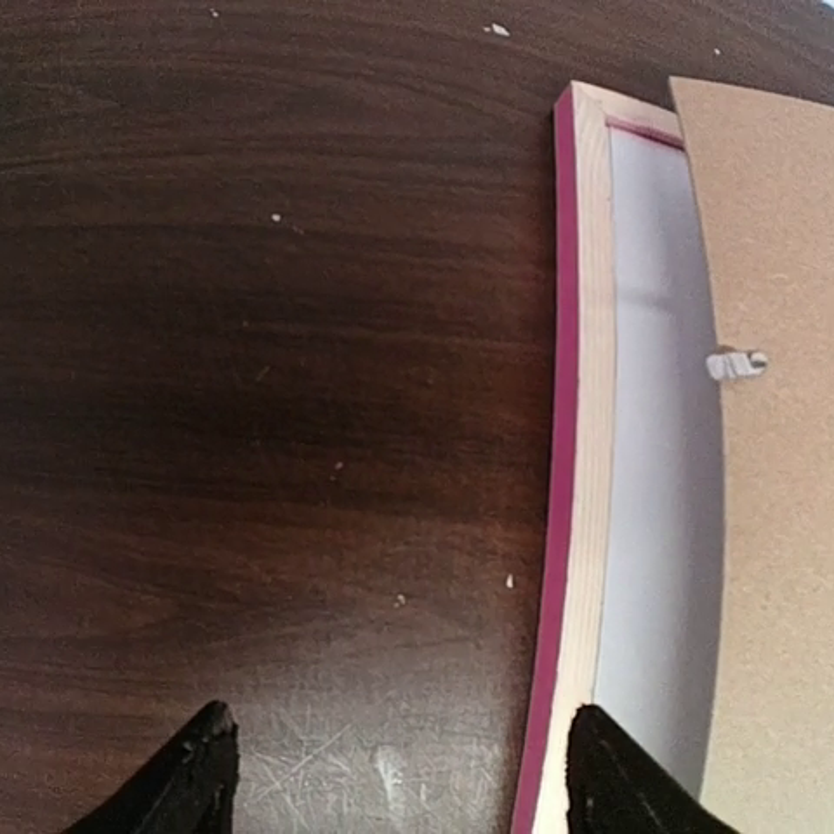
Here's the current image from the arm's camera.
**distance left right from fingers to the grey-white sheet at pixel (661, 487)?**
9.9 centimeters to the right.

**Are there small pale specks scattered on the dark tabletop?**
Yes, there are several.

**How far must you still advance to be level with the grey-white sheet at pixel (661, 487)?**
12.0 centimeters.

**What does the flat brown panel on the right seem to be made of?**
Fibreboard or stiff cardboard

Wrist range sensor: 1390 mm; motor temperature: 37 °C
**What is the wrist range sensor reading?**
The wrist range sensor reads 1390 mm.

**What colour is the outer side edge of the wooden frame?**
The outer side edge of the frame is a dark pink or magenta.

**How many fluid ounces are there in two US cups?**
There are 16 US fluid ounces in two US cups.

